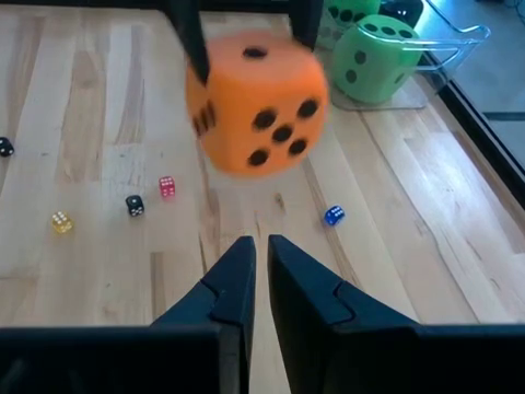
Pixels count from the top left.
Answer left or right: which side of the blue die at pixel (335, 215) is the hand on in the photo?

left

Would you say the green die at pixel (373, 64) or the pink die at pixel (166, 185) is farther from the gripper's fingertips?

the green die

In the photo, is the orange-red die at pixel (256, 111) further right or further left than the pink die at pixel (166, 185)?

right

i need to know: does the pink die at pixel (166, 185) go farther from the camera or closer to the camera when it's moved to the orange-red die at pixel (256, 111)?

closer

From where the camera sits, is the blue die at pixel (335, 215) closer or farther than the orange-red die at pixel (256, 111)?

farther

